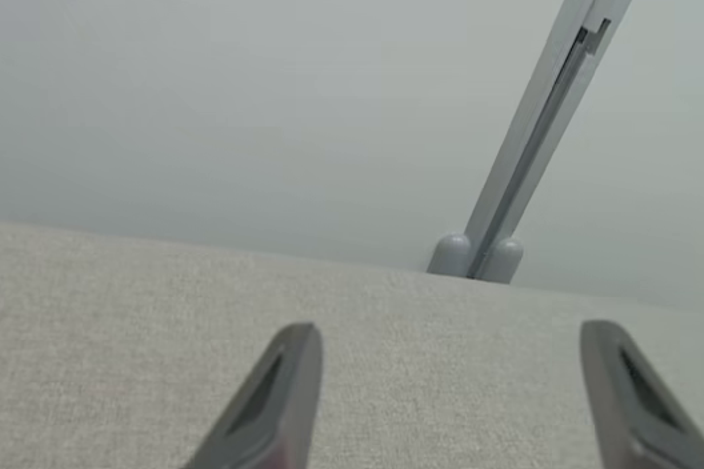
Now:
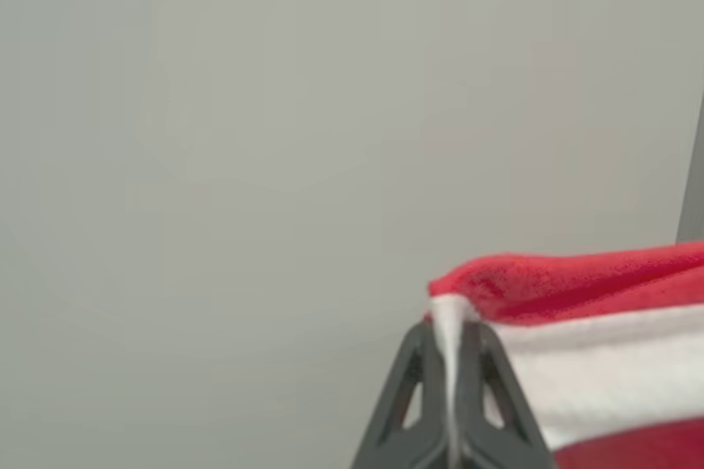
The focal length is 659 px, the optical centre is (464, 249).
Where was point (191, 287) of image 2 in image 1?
out of view
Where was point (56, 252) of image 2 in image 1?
out of view
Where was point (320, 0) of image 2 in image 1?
out of view
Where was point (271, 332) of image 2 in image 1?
out of view
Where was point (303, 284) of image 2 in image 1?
out of view
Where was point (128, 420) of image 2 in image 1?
out of view
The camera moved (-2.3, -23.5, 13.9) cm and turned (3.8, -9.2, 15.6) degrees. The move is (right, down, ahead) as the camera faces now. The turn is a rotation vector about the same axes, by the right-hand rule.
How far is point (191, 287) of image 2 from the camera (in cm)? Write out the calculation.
In image 1: out of view, so can't triangulate
Depth by eye ~ 34.6 cm
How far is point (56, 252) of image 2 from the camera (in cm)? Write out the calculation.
In image 1: out of view, so can't triangulate
Depth by eye ~ 31.5 cm
